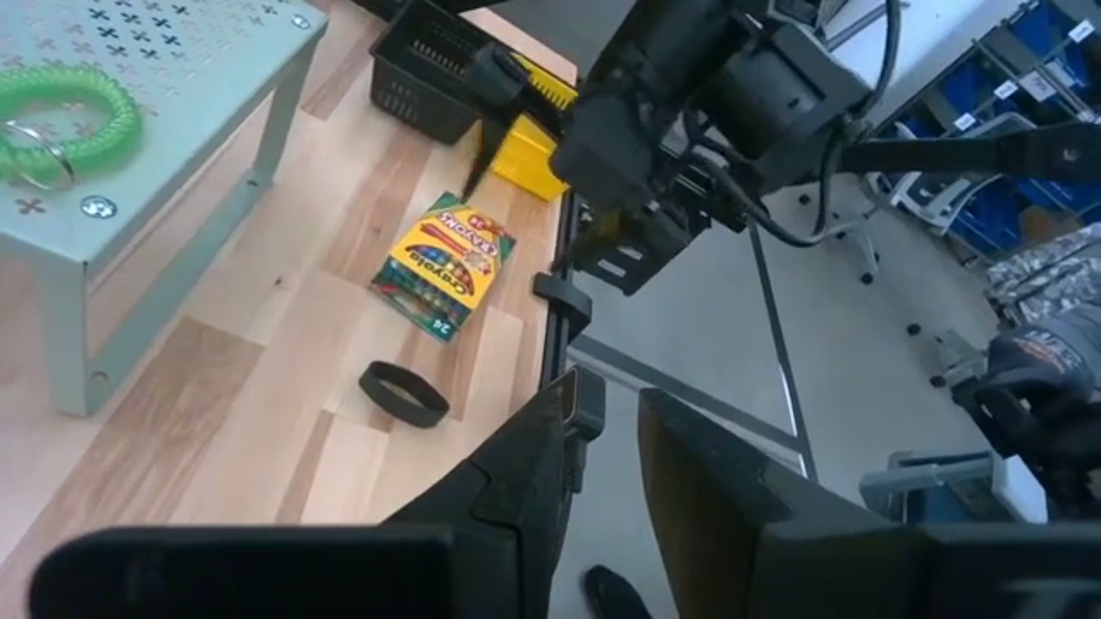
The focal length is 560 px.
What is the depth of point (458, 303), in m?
0.40
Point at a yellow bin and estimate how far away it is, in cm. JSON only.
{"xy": [522, 164], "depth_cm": 54.2}
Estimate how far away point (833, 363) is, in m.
2.61
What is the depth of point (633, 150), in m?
0.31
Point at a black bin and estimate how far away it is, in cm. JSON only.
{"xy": [425, 49], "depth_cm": 60.8}
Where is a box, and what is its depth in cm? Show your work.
Location: (444, 260)
Edge pixels: (405, 234), (484, 295)
Span in pixels = √((484 − 405)² + (295 − 234)²) = 100 px
Physical span ≈ 7.3 cm
Depth = focal length × physical span / span in pixels = 560 × 7.3 / 100 = 40.9 cm
